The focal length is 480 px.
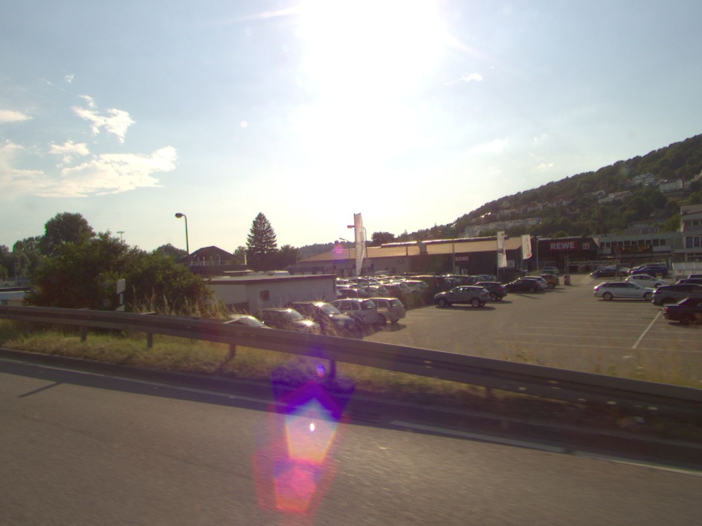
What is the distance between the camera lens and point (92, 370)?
7.60 m

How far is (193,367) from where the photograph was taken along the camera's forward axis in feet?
22.8

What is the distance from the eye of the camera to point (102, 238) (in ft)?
45.0

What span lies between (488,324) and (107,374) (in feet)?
75.9

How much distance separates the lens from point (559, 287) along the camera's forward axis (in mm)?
63192

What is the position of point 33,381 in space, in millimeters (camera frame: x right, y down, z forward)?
(-4635, 1666, 6728)

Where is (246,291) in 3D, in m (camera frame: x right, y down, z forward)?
(-5.54, 1.46, 25.06)

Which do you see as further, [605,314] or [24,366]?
[605,314]

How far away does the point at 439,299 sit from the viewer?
38762 mm

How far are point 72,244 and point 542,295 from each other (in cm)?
4638

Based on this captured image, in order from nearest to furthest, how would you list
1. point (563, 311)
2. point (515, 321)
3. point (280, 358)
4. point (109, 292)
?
point (280, 358), point (109, 292), point (515, 321), point (563, 311)

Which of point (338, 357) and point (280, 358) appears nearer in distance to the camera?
point (338, 357)

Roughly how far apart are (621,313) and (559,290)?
26379 millimetres

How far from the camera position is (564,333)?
76.2 feet

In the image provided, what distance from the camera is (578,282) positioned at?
72186 millimetres

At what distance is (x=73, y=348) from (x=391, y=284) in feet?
110

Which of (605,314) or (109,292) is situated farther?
(605,314)

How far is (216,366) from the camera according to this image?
696 centimetres

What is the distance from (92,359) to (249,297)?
57.2 feet

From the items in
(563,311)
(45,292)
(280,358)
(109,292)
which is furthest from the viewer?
(563,311)

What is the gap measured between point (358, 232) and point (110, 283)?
2159 centimetres

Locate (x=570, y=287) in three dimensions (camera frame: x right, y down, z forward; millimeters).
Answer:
(27806, 3065, 62392)

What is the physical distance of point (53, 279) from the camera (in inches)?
522
